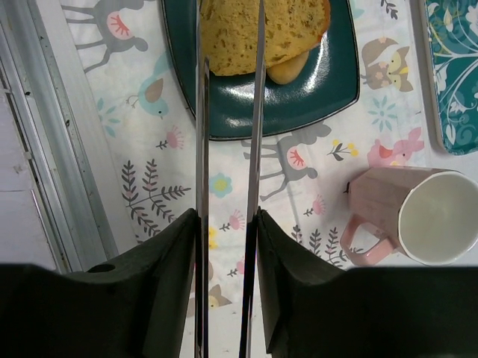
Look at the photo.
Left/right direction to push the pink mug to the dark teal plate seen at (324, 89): left.
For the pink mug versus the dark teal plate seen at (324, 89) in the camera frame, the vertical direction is down.
